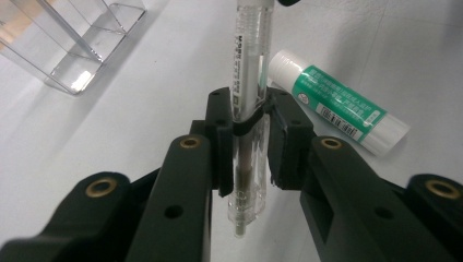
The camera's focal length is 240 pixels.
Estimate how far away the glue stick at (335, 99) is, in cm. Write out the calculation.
True size ≈ 2.4 cm
Edges: (324, 118), (345, 86)
Apparent size = sqrt((345 - 324)^2 + (118 - 86)^2) = 38 px
Distance from the camera = focal length * true size / apparent size = 240 * 2.4 / 38 = 15.2 cm
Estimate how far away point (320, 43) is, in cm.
20.3
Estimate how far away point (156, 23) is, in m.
0.256
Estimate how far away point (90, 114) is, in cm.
21.6
